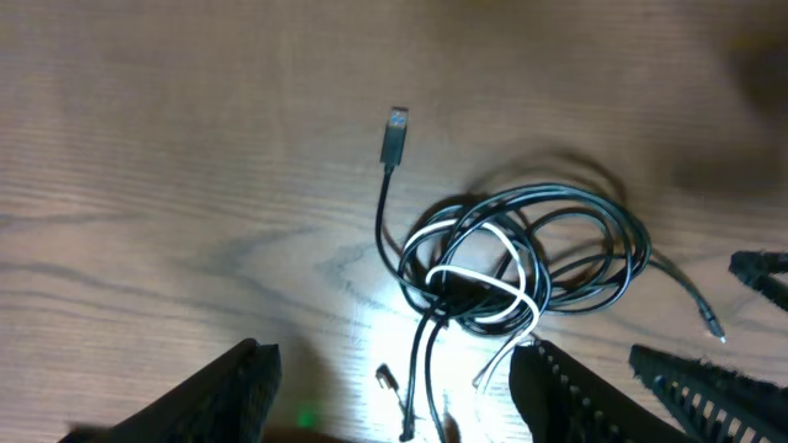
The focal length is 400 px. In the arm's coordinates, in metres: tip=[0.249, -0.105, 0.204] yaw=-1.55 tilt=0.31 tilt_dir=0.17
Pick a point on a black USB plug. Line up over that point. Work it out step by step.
Black USB plug: at (398, 118)
Where the gripper would land: (408, 224)
Gap right in the picture ≈ -0.008 m
Gap up in the picture ≈ 0.078 m
Picture right, in the arm's axes = (cos(yaw), sin(yaw)) = (cos(-1.55), sin(-1.55)) = (0.021, -1.000)
Picture up, in the arm's axes = (-sin(yaw), cos(yaw)) = (1.000, 0.021)
Move = gap right × picture right + gap up × picture up = -0.008 × (0.021, -1.000) + 0.078 × (1.000, 0.021) = (0.078, 0.010) m
New position = tip + move = (0.249, -0.105) + (0.078, 0.010) = (0.327, -0.095) m
Distance to move = √(0.078² + 0.010²) = 0.079 m
Lined up before the move (within 0.02 m)? 0.079 ≥ 0.02, so no
